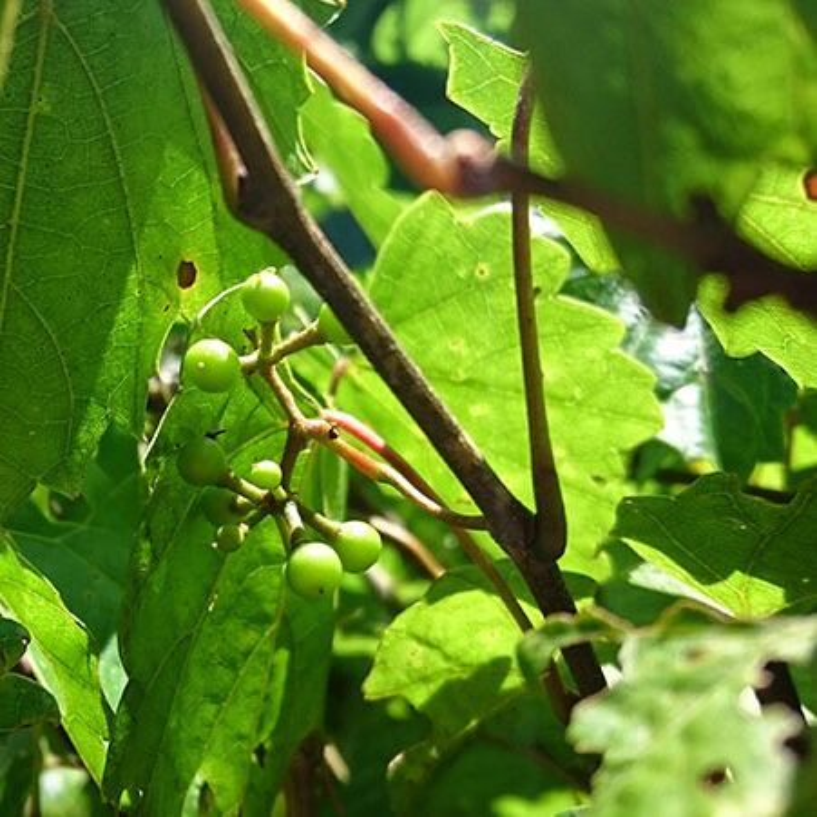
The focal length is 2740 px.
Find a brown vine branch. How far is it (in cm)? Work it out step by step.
Pixel: (529, 350)
Edge pixels: (526, 71), (551, 557)
Span in the image = sqrt((551 - 526)^2 + (557 - 71)^2) = 487 px
True span: about 6.3 cm
Depth = focal length * true span / span in the image = 2740 * 6.3 / 487 = 35.4 cm
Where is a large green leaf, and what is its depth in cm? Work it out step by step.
Pixel: (488, 372)
Edge pixels: (394, 227), (618, 495)
Span in the image = sqrt((618 - 394)^2 + (495 - 227)^2) = 349 px
True span: about 5.9 cm
Depth = focal length * true span / span in the image = 2740 * 5.9 / 349 = 46.3 cm
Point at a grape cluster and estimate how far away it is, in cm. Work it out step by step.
Pixel: (267, 475)
Edge pixels: (241, 287), (303, 595)
Span in the image = sqrt((303 - 241)^2 + (595 - 287)^2) = 314 px
True span: about 4.5 cm
Depth = focal length * true span / span in the image = 2740 * 4.5 / 314 = 39.3 cm
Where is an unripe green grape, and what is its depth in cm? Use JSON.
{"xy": [212, 365], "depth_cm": 39.0}
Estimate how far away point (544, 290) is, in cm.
46.7
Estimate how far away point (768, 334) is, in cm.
39.6
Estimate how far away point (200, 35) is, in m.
0.33
